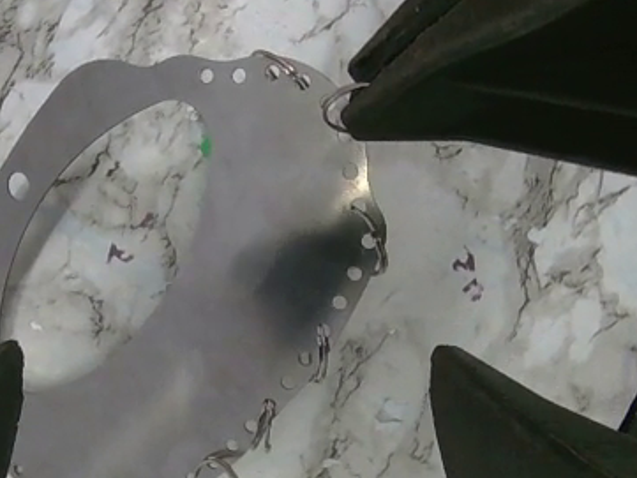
Input: Between point [18, 143] and point [475, 309], which is further from where the shot was taken?
Output: point [475, 309]
Input: Could you tell me how far apart point [18, 143] and point [309, 193] really are? Roughly is fine. Write numbers in words.
Output: one hundred five millimetres
Input: Any idea how far point [133, 290] is from point [397, 170]? Roughly is fine. Write numbers in words.
Output: one hundred thirteen millimetres
Input: Of point [551, 203] and point [133, 290], which has the smaller depth?
Output: point [133, 290]
Input: Checking: how far is point [397, 170] from my camera right now? Roughly is fine. Write numbers in words.
Output: two hundred eighty millimetres
Input: what is distance of point [553, 16] to the camera
Roughly is fine. Write numbers in words.
Output: one hundred nine millimetres
